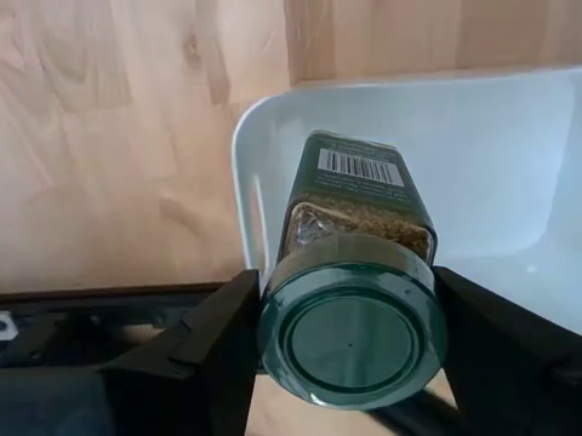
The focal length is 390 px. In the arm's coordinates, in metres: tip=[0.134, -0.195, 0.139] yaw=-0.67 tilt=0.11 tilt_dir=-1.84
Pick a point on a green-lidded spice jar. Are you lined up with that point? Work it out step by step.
Green-lidded spice jar: pixel (351, 320)
Where the gripper would land: (339, 290)
Error right in the picture ≈ -0.001 m
Error up in the picture ≈ 0.009 m, after correcting for the viewing angle (in raw pixels, the point is below the landing spot)
Picture right, in the arm's axes = (cos(yaw), sin(yaw)) = (cos(-0.67), sin(-0.67)) = (0.784, -0.621)
Picture up, in the arm's axes = (-sin(yaw), cos(yaw)) = (0.621, 0.784)
Move = error right · picture right + error up · picture up = -0.001 · (0.784, -0.621) + 0.009 · (0.621, 0.784) = (0.005, 0.008) m
New position = tip + move = (0.134, -0.195) + (0.005, 0.008) = (0.139, -0.187) m
Length of the move = √(0.005² + 0.008²) = 0.009 m
Lined up (within 0.02 m)? 0.009 < 0.02, so yes
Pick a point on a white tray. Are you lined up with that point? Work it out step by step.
White tray: pixel (518, 135)
Where the gripper would land: (339, 290)
Error right in the picture ≈ 0.126 m
Error up in the picture ≈ 0.010 m
Picture right, in the arm's axes = (cos(yaw), sin(yaw)) = (cos(-0.67), sin(-0.67)) = (0.784, -0.621)
Picture up, in the arm's axes = (-sin(yaw), cos(yaw)) = (0.621, 0.784)
Move = error right · picture right + error up · picture up = 0.126 · (0.784, -0.621) + 0.010 · (0.621, 0.784) = (0.105, -0.070) m
New position = tip + move = (0.134, -0.195) + (0.105, -0.070) = (0.239, -0.265) m
Length of the move = √(0.105² + (-0.070)²) = 0.126 m
Lined up (within 0.02 m)? 0.126 ≥ 0.02, so no
